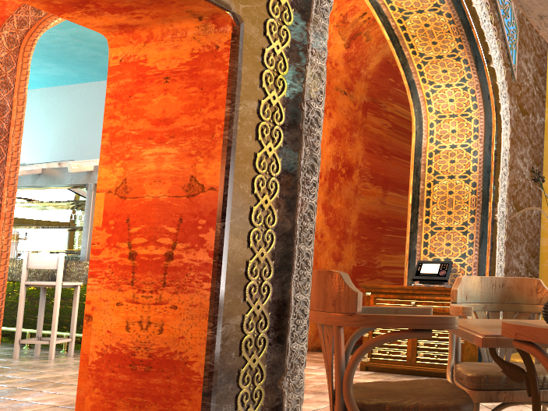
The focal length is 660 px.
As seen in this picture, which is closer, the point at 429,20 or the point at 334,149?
the point at 429,20

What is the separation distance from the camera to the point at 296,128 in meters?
4.80

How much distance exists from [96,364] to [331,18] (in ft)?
22.2

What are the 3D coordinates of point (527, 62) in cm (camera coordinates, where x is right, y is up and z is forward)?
(337, 201, 871)

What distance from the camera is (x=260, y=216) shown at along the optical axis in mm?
4522

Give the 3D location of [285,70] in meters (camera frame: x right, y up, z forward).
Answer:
(0.07, 0.91, 4.71)

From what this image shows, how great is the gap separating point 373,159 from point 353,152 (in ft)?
2.08

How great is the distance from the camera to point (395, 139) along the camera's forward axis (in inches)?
481

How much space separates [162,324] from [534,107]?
21.4 feet

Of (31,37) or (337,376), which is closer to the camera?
(337,376)

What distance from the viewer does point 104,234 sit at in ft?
16.1

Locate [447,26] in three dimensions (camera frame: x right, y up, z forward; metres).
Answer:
(1.88, 2.04, 7.41)

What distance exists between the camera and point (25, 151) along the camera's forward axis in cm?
1437

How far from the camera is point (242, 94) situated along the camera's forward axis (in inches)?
174

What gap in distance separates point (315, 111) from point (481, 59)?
354 centimetres

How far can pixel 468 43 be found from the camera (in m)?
7.44

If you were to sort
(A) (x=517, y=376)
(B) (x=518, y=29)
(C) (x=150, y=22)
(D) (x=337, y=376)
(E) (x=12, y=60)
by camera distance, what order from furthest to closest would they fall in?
(B) (x=518, y=29) > (E) (x=12, y=60) > (C) (x=150, y=22) > (A) (x=517, y=376) > (D) (x=337, y=376)

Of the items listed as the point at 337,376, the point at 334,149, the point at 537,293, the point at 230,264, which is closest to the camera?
the point at 337,376

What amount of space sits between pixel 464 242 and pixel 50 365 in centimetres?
502

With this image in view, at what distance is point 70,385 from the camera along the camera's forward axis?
24.0 feet

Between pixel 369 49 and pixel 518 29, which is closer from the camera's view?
pixel 518 29

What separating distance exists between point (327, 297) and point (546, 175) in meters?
7.61

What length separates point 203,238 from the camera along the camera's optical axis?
435 cm
